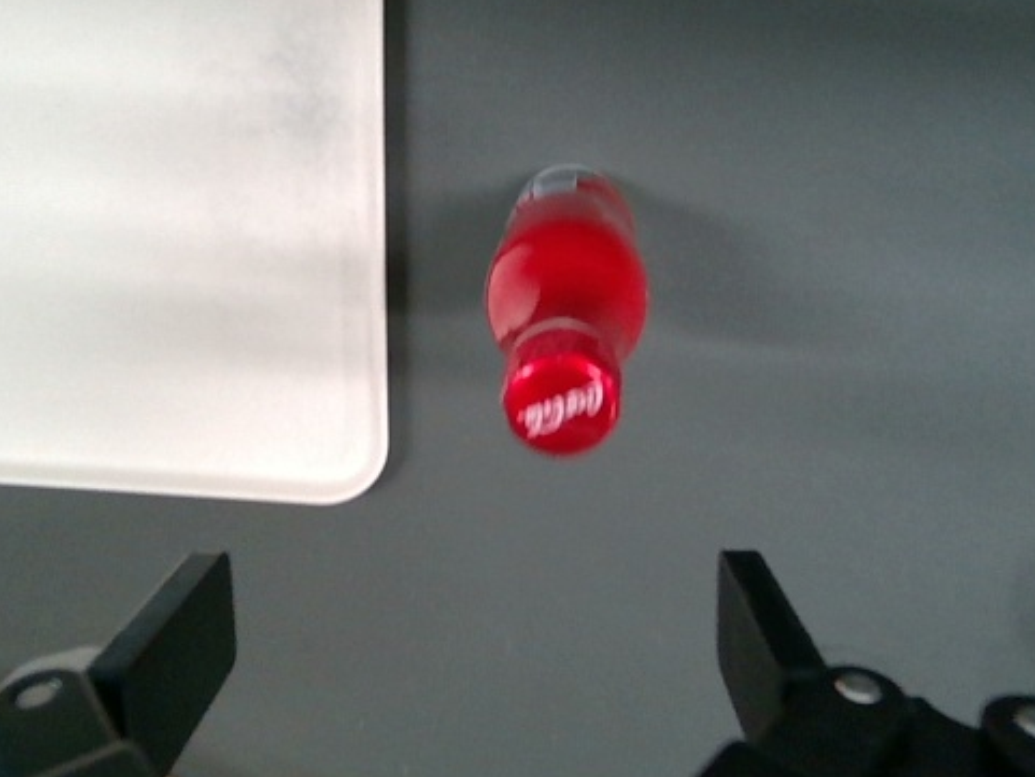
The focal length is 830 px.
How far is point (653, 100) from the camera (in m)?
0.348
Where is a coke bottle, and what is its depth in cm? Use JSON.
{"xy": [566, 276], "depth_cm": 23.2}
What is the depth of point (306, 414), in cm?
39.5
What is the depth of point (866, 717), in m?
0.089
